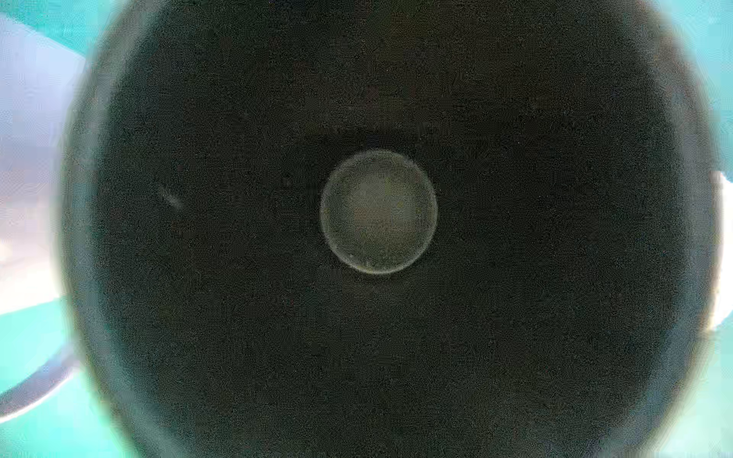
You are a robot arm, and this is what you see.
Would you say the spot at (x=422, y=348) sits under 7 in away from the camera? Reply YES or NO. YES.
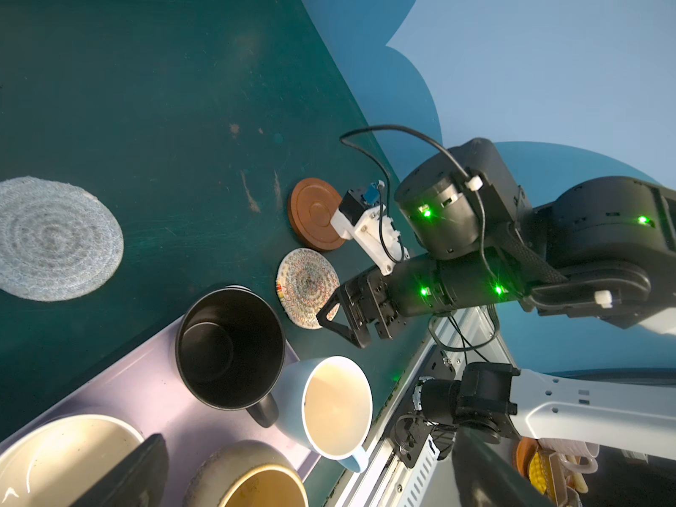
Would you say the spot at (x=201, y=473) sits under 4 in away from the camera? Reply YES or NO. NO.
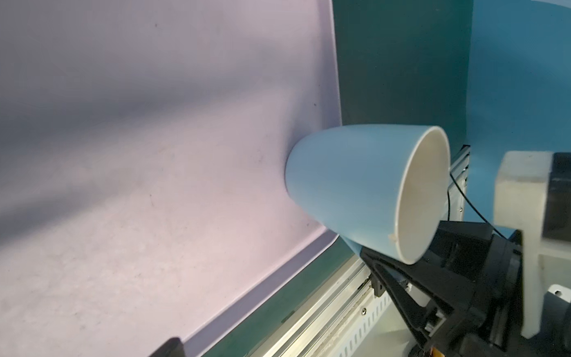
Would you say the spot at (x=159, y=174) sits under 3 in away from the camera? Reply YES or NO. NO.
